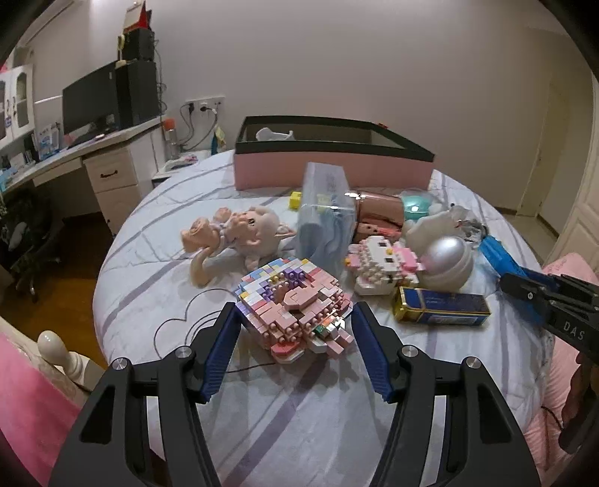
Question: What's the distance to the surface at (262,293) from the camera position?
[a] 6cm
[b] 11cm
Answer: b

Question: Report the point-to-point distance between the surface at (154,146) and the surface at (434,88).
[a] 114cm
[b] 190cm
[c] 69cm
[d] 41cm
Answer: b

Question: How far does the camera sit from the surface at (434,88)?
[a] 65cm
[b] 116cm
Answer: b

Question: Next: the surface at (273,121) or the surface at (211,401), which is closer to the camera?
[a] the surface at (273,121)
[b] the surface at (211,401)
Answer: b

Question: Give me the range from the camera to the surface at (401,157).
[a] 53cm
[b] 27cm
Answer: b

